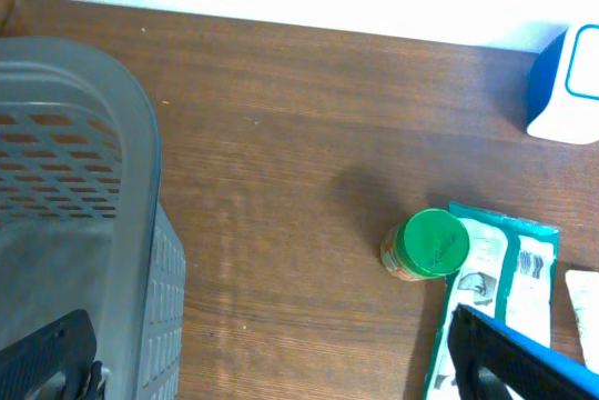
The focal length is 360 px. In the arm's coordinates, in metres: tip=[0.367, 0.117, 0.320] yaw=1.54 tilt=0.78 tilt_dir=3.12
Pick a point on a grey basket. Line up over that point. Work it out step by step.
Grey basket: at (49, 240)
Spot straight below the gripper: (273, 322)
Offset right in the image ≈ -0.261 m
Offset up in the image ≈ 0.085 m
Image right, in the arm's axes = (cos(yaw), sin(yaw)) = (cos(1.54), sin(1.54)) = (0.031, 1.000)
Image up, in the arm's axes = (-sin(yaw), cos(yaw)) = (-1.000, 0.031)
Move = offset right · image right + offset up · image up = -0.261 · (0.031, 1.000) + 0.085 · (-1.000, 0.031) = (-0.093, -0.258) m
Goal = tip + move = (0.367, 0.117) + (-0.093, -0.258) = (0.274, -0.141) m
Length of the move = √((-0.093)² + (-0.258)²) = 0.274 m
Already lined up (within 0.02 m)? 0.274 ≥ 0.02, so no
